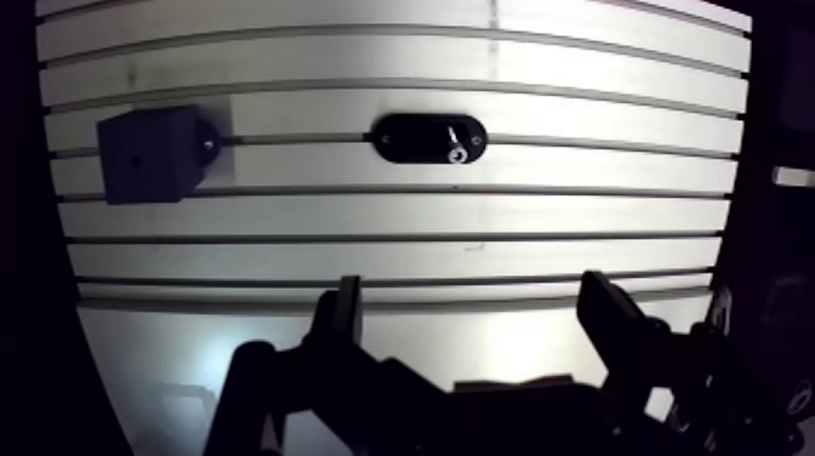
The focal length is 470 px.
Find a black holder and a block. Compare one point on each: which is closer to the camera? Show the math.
Black holder: at (400, 137), depth ~ 41.3 cm
Block: at (164, 170), depth ~ 35.2 cm
Compare the depths: 35.2 < 41.3
Closer: block
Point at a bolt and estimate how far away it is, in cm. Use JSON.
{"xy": [452, 143], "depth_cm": 41.2}
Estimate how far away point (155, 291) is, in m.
0.470
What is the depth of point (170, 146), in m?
0.346
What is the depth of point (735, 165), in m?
0.446
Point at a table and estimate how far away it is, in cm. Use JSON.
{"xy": [400, 218], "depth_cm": 45.3}
